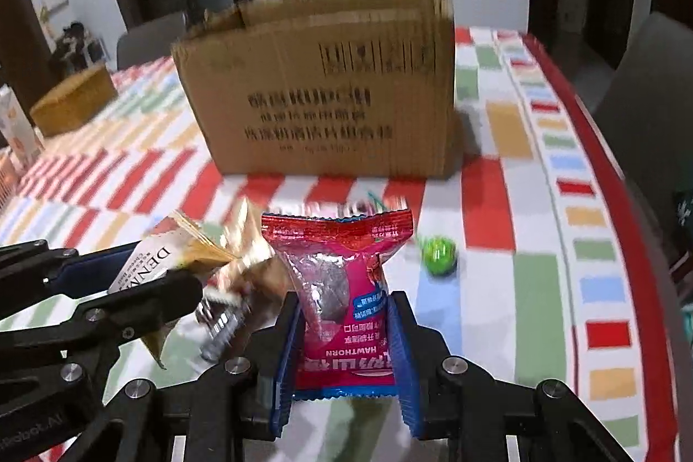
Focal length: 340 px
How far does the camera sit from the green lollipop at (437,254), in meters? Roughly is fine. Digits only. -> 0.22
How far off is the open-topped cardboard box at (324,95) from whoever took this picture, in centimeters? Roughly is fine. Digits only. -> 25
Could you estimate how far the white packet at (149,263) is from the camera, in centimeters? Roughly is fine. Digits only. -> 12
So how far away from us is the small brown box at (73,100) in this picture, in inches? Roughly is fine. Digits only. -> 22
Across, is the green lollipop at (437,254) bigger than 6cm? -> No.
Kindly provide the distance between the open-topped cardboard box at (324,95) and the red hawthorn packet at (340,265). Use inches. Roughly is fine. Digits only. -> 7
